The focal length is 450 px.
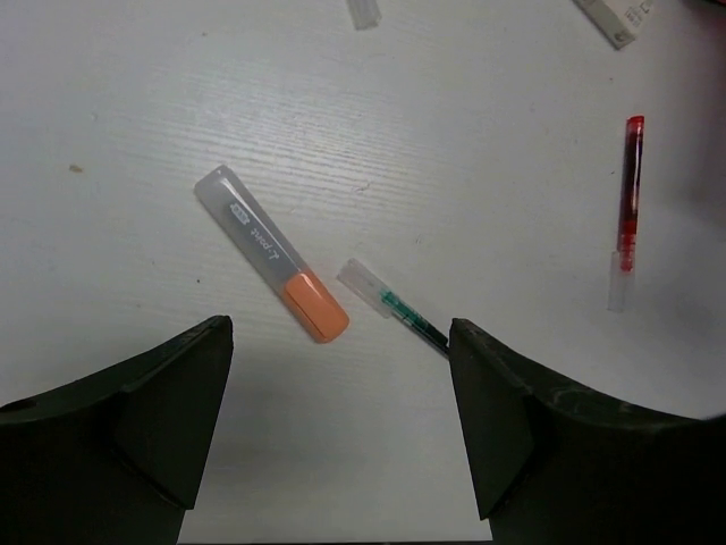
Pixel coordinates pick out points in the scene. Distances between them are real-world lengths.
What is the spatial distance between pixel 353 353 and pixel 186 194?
0.137m

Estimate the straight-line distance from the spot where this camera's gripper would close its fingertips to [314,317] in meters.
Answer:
0.111

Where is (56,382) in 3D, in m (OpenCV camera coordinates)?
(-0.162, 0.057, 0.239)

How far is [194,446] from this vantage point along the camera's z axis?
116 mm

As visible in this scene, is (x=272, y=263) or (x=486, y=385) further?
(x=272, y=263)

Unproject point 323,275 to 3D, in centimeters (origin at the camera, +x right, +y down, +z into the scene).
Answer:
(-1.9, -0.1, 27.4)

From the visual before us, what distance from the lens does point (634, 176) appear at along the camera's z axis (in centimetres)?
32.2

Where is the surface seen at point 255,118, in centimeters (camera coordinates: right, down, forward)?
(-5.7, -9.2, 25.7)

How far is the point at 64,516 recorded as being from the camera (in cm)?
6.9

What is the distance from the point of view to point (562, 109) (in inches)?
12.18

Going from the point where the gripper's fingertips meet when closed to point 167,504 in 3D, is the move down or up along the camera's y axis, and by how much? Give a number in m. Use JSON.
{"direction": "down", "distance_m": 0.035}

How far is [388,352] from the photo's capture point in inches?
11.34

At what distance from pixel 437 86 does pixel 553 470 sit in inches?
10.40

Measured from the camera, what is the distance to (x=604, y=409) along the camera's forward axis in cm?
7.3

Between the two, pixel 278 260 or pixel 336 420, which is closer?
pixel 278 260

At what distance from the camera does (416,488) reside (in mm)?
300

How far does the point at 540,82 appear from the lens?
30.3 cm

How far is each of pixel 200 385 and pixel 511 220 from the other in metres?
0.247

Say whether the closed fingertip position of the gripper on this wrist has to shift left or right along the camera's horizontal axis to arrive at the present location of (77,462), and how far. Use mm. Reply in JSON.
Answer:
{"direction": "left", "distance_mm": 38}

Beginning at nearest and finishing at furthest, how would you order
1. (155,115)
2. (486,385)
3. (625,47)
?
(486,385)
(155,115)
(625,47)

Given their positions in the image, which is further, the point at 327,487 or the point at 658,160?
the point at 658,160

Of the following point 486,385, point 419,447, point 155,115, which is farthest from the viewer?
point 419,447

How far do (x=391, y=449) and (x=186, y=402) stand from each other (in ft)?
0.691

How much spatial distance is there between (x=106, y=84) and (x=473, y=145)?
0.722 feet

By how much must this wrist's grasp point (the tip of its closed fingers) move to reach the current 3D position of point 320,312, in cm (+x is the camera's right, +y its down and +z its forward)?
(-1.4, 0.4, 10.9)

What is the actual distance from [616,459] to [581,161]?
312mm

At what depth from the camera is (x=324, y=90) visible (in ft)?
0.873
